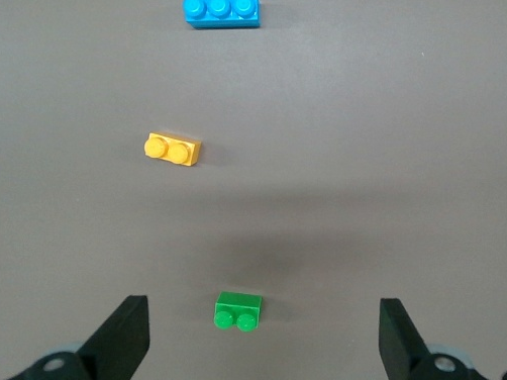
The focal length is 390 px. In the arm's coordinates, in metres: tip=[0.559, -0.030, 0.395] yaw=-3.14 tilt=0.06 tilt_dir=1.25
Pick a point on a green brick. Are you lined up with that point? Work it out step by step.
Green brick: pixel (237, 309)
Going straight down, the gripper lands at: (289, 160)
Offset right in the picture ≈ -0.075 m
Offset up in the picture ≈ -0.203 m
Picture right, in the arm's axes = (cos(yaw), sin(yaw)) = (cos(-3.14), sin(-3.14)) = (-1.000, -0.002)
Picture up, in the arm's axes = (-sin(yaw), cos(yaw)) = (0.002, -1.000)
Move = offset right × picture right + offset up × picture up = -0.075 × (-1.000, -0.002) + (-0.203) × (0.002, -1.000) = (0.075, 0.203) m
New position = tip + move = (0.559, -0.030) + (0.075, 0.203) = (0.634, 0.173) m
Distance to move = √(0.075² + 0.203²) = 0.216 m
Lined up (within 0.02 m)? 0.216 ≥ 0.02, so no
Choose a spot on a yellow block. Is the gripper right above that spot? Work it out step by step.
Yellow block: pixel (181, 151)
Going straight down, the gripper lands at: (289, 160)
Offset right in the picture ≈ -0.141 m
Offset up in the picture ≈ 0.022 m
Picture right, in the arm's axes = (cos(yaw), sin(yaw)) = (cos(-3.14), sin(-3.14)) = (-1.000, -0.002)
Picture up, in the arm's axes = (-sin(yaw), cos(yaw)) = (0.002, -1.000)
Move = offset right × picture right + offset up × picture up = -0.141 × (-1.000, -0.002) + 0.022 × (0.002, -1.000) = (0.141, -0.022) m
New position = tip + move = (0.559, -0.030) + (0.141, -0.022) = (0.700, -0.052) m
Distance to move = √(0.141² + (-0.022)²) = 0.143 m
Lined up (within 0.02 m)? 0.143 ≥ 0.02, so no
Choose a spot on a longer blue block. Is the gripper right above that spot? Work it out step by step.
Longer blue block: pixel (219, 11)
Going straight down, the gripper lands at: (289, 160)
Offset right in the picture ≈ -0.083 m
Offset up in the picture ≈ 0.197 m
Picture right, in the arm's axes = (cos(yaw), sin(yaw)) = (cos(-3.14), sin(-3.14)) = (-1.000, -0.002)
Picture up, in the arm's axes = (-sin(yaw), cos(yaw)) = (0.002, -1.000)
Move = offset right × picture right + offset up × picture up = -0.083 × (-1.000, -0.002) + 0.197 × (0.002, -1.000) = (0.083, -0.197) m
New position = tip + move = (0.559, -0.030) + (0.083, -0.197) = (0.642, -0.227) m
Distance to move = √(0.083² + (-0.197)²) = 0.214 m
Lined up (within 0.02 m)? 0.214 ≥ 0.02, so no
